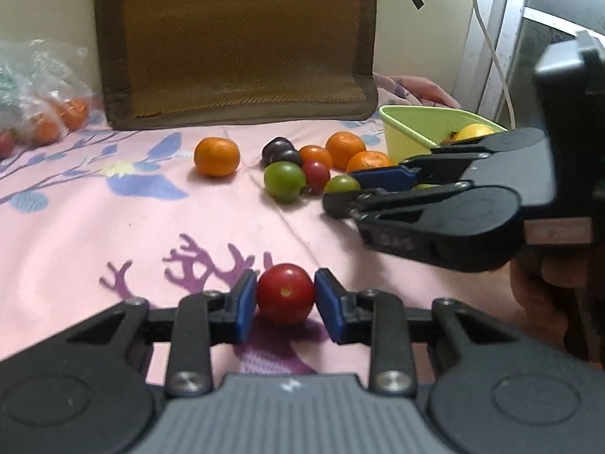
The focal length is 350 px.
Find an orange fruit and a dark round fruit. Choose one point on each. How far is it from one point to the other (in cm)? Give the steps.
Orange fruit: pixel (215, 154), depth: about 25.2 cm
Dark round fruit: pixel (277, 144), depth: about 27.8 cm
Gap across the image: about 4.6 cm
Depth gap = 27.8 - 25.2 = 2.6 cm
Total distance = sqrt(gap across the image^2 + depth gap^2) = sqrt(4.6^2 + 2.6^2) = 5.3 cm
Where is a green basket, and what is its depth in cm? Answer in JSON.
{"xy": [410, 133], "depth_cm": 26.3}
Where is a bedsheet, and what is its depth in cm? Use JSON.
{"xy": [26, 245], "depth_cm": 16.7}
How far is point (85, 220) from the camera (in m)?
0.197
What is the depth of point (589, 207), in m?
0.082
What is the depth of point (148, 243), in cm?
19.0
